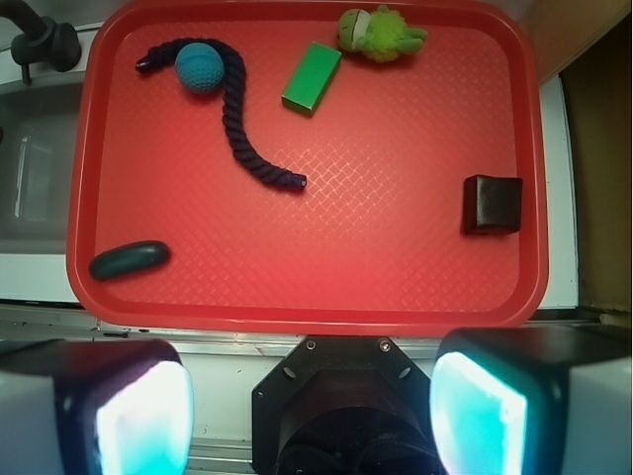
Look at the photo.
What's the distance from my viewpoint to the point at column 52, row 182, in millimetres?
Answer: 306mm
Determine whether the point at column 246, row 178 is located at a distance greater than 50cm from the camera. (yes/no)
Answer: no
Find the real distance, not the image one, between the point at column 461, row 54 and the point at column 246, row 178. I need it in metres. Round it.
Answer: 0.23m
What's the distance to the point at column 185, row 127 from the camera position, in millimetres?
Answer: 291mm
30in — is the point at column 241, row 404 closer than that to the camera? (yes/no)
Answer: yes
